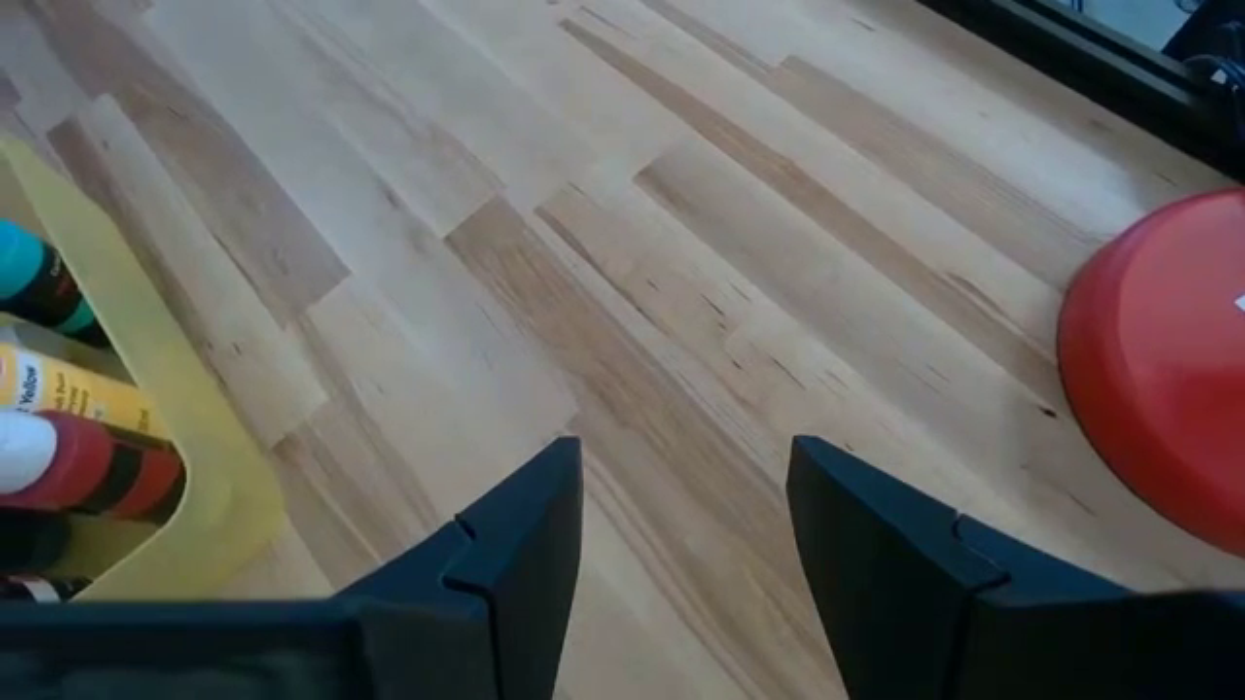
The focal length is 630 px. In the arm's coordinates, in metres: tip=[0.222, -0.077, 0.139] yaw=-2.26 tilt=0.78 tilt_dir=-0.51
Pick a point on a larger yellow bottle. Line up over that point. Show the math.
Larger yellow bottle: pixel (45, 385)
Going straight down, the gripper lands at: (730, 546)
Gap right in the picture ~ -0.244 m
Gap up in the picture ~ 0.051 m
Picture right, in the arm's axes = (cos(yaw), sin(yaw)) = (cos(-2.26), sin(-2.26)) = (-0.636, -0.772)
Picture up, in the arm's axes = (-sin(yaw), cos(yaw)) = (0.772, -0.636)
Move = gap right * picture right + gap up * picture up = -0.244 * (-0.636, -0.772) + 0.051 * (0.772, -0.636) = (0.195, 0.156) m
Target = tip + move = (0.222, -0.077) + (0.195, 0.156) = (0.417, 0.079) m
Distance to move = sqrt(0.195**2 + 0.156**2) = 0.250 m
Lined up before the move (within 0.02 m)? 0.250 >= 0.02, so no
